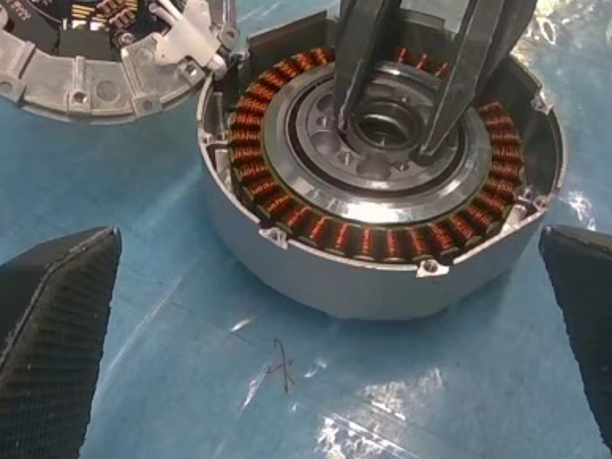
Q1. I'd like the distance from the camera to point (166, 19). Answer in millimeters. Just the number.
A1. 164

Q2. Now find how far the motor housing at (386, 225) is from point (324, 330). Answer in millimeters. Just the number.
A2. 32

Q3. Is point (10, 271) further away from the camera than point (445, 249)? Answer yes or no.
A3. No

